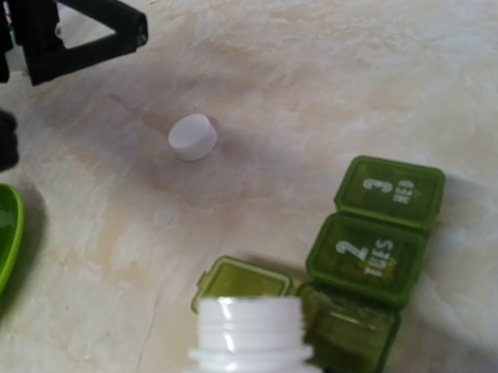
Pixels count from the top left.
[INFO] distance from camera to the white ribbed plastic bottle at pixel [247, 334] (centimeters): 8.0
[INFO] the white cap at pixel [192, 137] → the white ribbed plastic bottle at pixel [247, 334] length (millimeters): 172
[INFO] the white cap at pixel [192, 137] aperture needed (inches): 1.1
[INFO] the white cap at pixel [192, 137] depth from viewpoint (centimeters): 23.8
